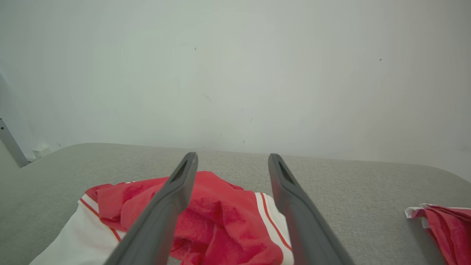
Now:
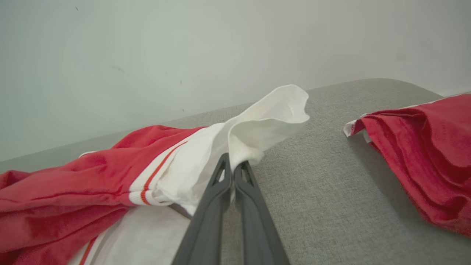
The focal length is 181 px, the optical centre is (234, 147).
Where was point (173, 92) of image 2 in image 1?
[242, 126]
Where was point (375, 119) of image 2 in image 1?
[436, 213]
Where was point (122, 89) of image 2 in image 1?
[204, 113]
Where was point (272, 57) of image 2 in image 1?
[337, 120]
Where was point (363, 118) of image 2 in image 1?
[425, 209]
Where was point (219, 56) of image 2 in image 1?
[291, 109]
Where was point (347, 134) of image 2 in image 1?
[407, 216]
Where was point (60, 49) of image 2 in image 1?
[171, 72]
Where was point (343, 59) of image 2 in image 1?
[403, 137]
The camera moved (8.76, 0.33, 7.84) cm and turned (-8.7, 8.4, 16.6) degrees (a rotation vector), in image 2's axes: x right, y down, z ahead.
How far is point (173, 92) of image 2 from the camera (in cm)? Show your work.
Match in image 1: (242, 126)
Lens distortion: small
Corrected for the turn = (242, 126) rotated by (8.7, -8.4, -16.6) degrees = (205, 100)
Parallax in x = 205 - 173 = 32 px
Pixels from centre = 205 - 234 = -29 px
Depth = (focal length * move right - pixels from centre * move ahead) / parallax = (181 * 8.76 - (-29) * 7.84) / 32 = (1585.56 - (-227.36)) / 32 = 1812.92 / 32 = 56.7 cm
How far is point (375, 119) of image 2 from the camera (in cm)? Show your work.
Match in image 1: (436, 213)
Lens distortion: too large to triangulate
Estimated depth: about 15.9 cm
